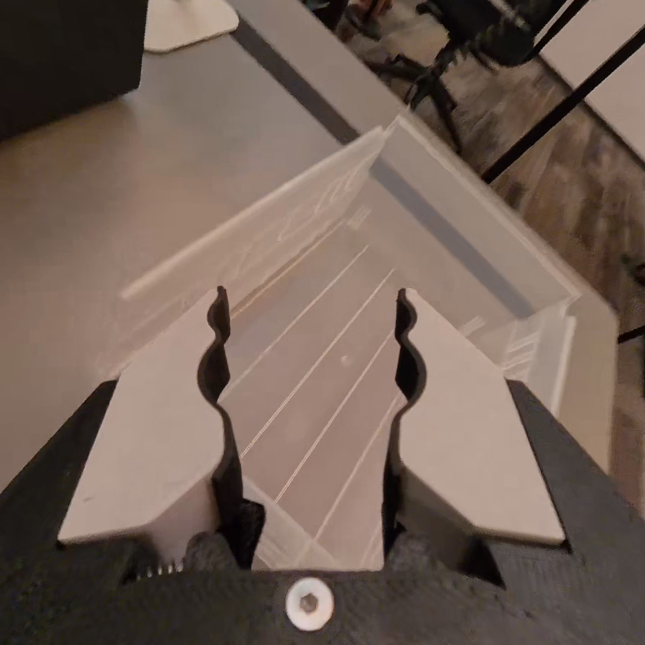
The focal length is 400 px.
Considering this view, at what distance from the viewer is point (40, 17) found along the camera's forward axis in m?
0.22

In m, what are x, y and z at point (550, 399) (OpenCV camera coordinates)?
(0.147, 0.050, 0.261)

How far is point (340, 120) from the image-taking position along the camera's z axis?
1.568 ft

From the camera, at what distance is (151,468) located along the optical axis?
0.07 metres

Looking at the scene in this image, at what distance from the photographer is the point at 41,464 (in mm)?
70

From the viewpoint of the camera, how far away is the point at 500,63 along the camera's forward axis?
1533mm

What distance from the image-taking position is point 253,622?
4.7 cm

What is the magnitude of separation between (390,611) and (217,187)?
1.121 feet

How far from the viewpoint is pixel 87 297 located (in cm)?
24.8

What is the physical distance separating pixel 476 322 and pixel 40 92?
0.41 m

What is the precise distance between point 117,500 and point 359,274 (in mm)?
326

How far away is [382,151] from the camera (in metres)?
0.35

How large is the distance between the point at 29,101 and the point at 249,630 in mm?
324

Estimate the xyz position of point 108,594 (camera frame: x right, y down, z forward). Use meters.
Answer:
(-0.027, 0.034, 0.049)

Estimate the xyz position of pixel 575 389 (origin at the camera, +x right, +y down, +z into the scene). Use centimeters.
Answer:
(28.8, 7.6, 46.0)

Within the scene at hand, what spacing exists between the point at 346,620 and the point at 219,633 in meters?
0.01

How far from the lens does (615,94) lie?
355.6 centimetres
